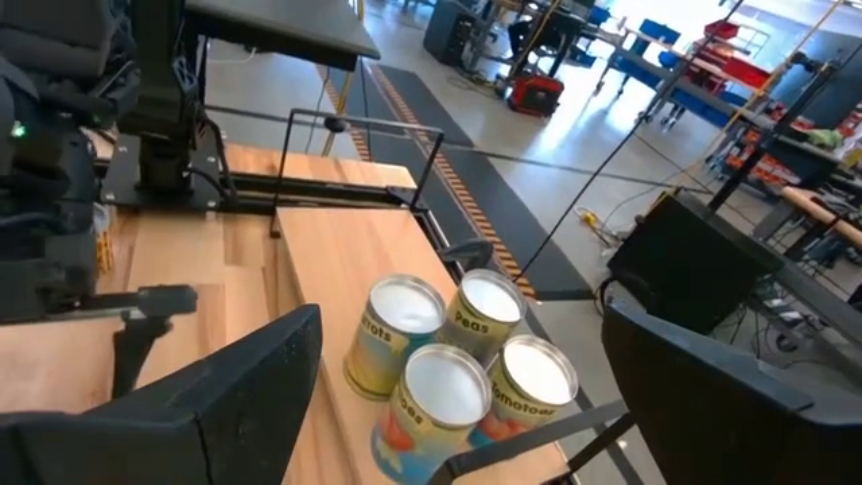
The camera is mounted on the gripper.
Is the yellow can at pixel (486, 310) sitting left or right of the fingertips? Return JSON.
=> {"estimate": "right"}
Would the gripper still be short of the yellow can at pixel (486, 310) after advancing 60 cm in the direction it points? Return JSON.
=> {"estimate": false}
